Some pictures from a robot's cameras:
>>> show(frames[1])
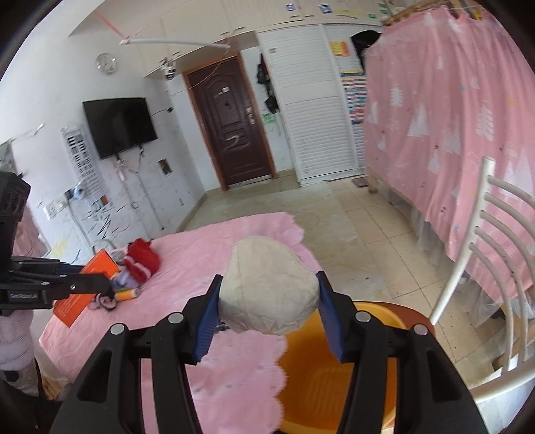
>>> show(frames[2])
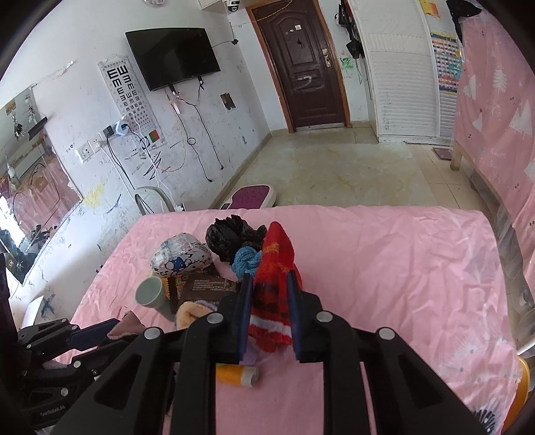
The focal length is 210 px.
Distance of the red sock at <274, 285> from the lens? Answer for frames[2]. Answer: 0.12 m.
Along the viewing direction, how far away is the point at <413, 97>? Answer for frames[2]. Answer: 1.36 m.
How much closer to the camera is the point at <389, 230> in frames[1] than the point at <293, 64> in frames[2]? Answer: 0.67 m.
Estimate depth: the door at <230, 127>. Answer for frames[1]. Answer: 2.73 m.
